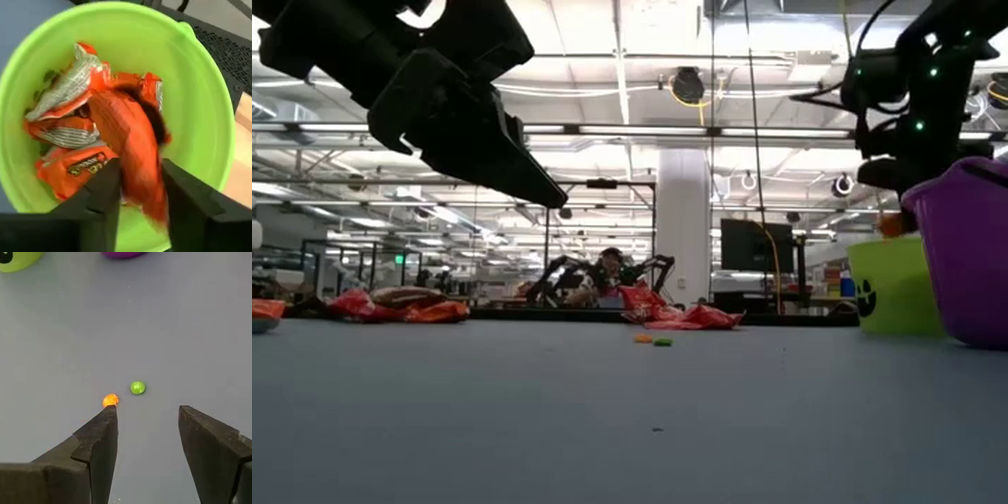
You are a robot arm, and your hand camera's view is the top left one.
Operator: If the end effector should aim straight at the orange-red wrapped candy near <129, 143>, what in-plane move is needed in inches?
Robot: left by 0.3; up by 0.7
